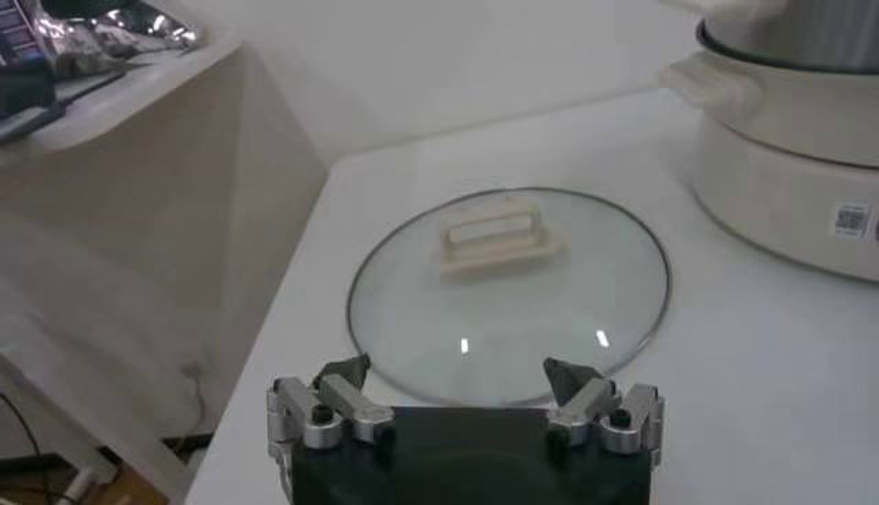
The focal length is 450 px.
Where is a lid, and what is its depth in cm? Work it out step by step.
Pixel: (508, 297)
Endpoints: (349, 296), (666, 296)
Size in the image = 666 − 349 = 317 px
Real size ≈ 27.3 cm
Distance from the camera = focal length × real size / size in the image = 450 × 27.3 / 317 = 38.8 cm
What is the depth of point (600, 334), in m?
0.329
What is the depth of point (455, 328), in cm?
36.8
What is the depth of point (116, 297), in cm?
91.1
